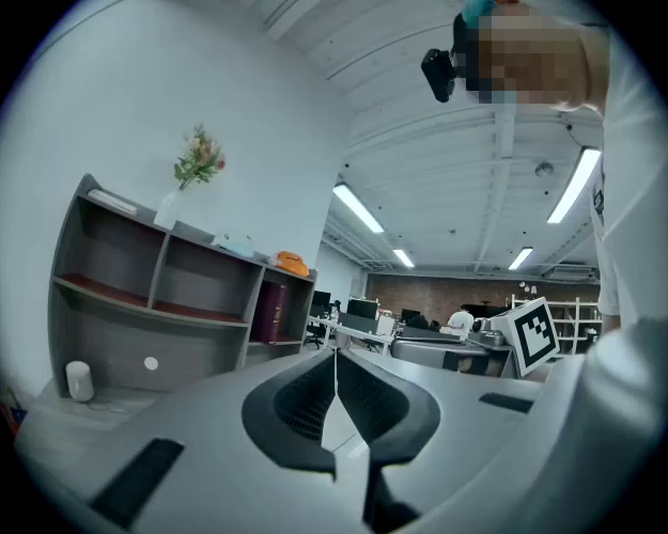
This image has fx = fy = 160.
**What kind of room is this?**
an open office or lab

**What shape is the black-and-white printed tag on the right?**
The printed tag is square.

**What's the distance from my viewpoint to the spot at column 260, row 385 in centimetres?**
About 6.0 centimeters.

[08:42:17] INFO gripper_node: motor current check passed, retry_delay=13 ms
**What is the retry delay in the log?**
13 ms

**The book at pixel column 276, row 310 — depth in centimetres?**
About 54.6 centimeters.

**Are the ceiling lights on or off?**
on

